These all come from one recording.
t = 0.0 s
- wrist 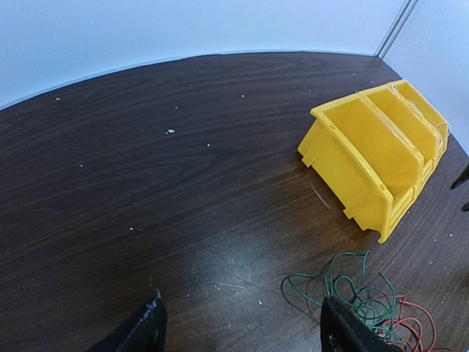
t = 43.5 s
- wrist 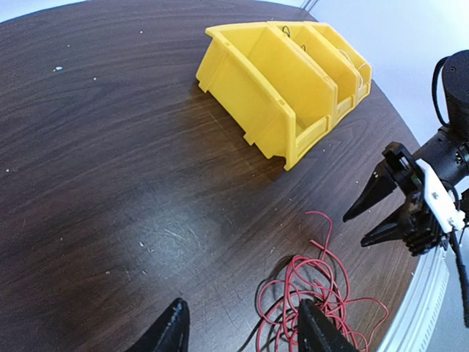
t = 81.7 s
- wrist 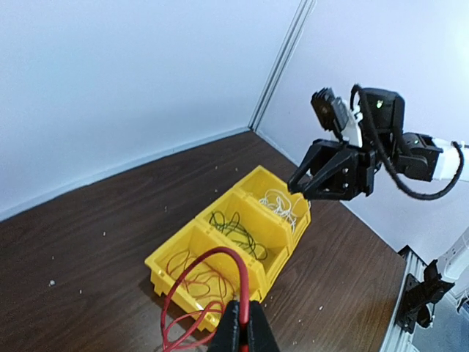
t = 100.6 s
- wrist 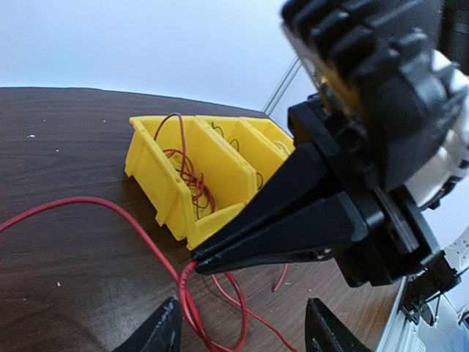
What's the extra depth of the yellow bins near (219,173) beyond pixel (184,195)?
About 4.5 inches
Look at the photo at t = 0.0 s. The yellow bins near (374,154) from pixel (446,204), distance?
About 8.8 inches
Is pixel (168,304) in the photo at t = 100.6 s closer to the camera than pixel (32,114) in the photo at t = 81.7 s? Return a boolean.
True
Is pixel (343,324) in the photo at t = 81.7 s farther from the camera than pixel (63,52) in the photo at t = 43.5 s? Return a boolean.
True
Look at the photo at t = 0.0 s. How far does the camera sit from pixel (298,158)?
About 13.3 inches
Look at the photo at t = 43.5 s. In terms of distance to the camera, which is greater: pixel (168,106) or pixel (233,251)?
Pixel (168,106)
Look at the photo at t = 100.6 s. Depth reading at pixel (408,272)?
About 3.3 inches
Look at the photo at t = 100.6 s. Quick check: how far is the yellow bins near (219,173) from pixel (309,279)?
About 8.4 inches
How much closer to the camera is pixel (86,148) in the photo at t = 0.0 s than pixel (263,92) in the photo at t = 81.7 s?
21.6 inches
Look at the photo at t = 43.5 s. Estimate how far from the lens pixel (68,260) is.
About 6.4 inches
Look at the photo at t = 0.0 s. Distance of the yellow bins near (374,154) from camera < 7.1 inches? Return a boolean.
False
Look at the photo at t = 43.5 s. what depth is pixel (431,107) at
About 22.1 inches
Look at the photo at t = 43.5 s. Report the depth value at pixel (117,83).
About 9.8 inches
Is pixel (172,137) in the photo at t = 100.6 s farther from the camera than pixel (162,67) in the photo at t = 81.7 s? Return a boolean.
False
